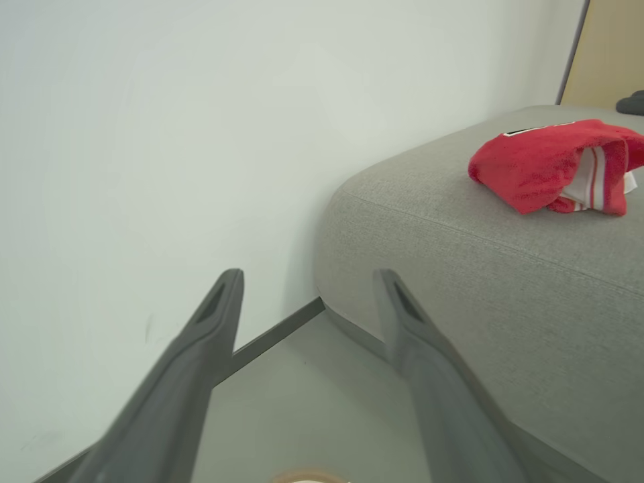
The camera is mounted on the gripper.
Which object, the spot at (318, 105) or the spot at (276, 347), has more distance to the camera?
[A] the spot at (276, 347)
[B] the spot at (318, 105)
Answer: [A] the spot at (276, 347)
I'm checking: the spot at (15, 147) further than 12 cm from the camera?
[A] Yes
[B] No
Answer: [A] Yes
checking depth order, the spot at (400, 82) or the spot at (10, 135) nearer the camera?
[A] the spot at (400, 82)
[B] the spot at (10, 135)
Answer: [B] the spot at (10, 135)
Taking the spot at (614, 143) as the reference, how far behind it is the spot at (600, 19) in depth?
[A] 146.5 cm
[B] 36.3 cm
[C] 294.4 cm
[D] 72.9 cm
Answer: [D] 72.9 cm
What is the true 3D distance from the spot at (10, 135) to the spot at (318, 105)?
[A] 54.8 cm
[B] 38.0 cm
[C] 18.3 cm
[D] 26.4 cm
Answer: [B] 38.0 cm
